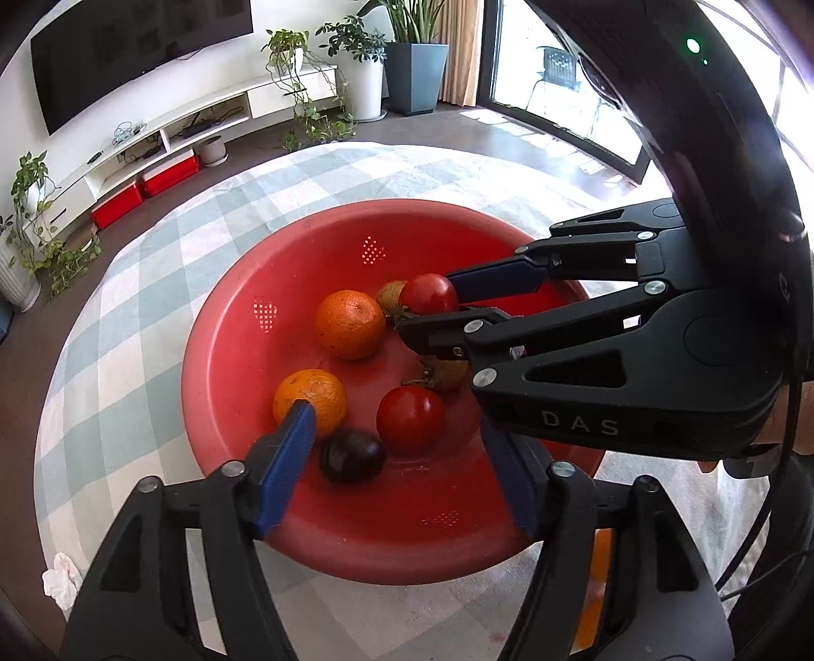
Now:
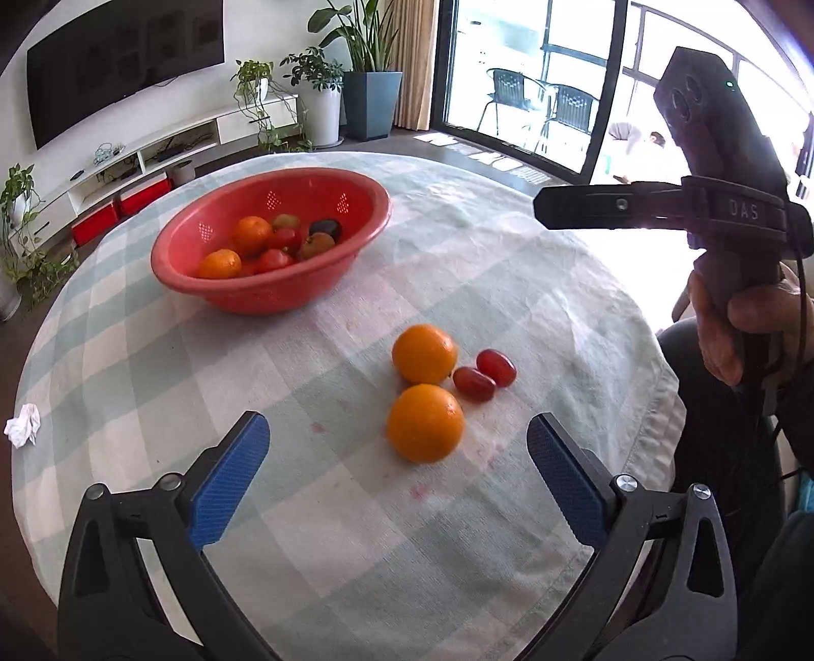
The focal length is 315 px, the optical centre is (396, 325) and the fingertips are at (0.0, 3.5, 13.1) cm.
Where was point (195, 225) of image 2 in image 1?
[248, 308]
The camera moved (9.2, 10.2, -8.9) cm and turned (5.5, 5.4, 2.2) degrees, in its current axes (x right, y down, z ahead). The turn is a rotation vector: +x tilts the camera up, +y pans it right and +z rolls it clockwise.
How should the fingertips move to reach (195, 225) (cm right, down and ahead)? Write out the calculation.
Same point in image 1: (248, 308)
Lens distortion: too large to triangulate
Estimated depth ≈ 23.4 cm
Right of the camera ≈ -18.5 cm
Down from the camera ≈ -9.2 cm
From the fingertips = (right, down, depth) − fingertips = (-18.5, -9.2, 23.4) − (0.0, 3.5, 13.1) = (-18.5, -12.7, 10.3) cm
Between the fingers? no
